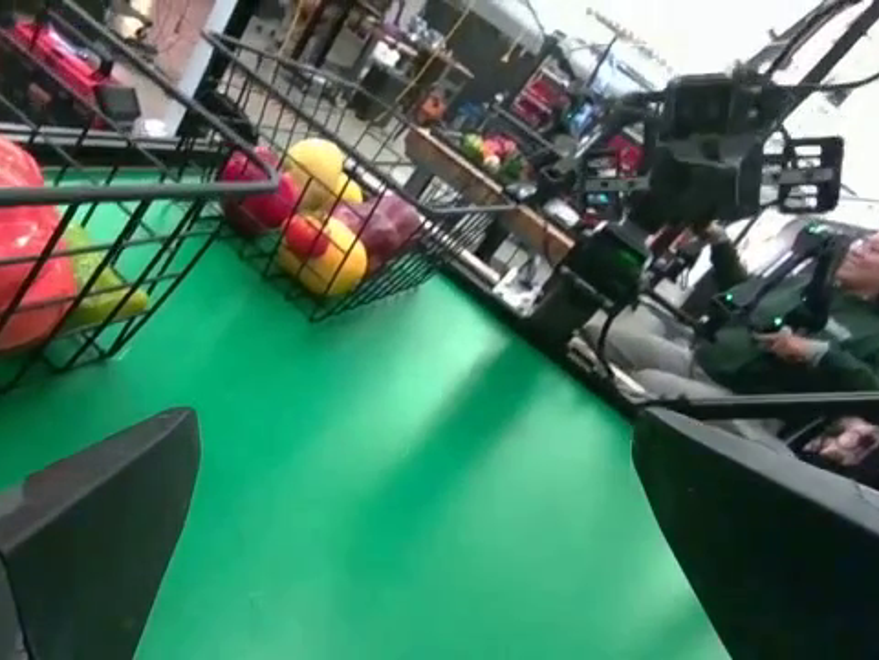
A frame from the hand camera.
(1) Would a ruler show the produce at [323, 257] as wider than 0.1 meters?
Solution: no
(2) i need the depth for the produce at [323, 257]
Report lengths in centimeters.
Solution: around 44.1 centimeters
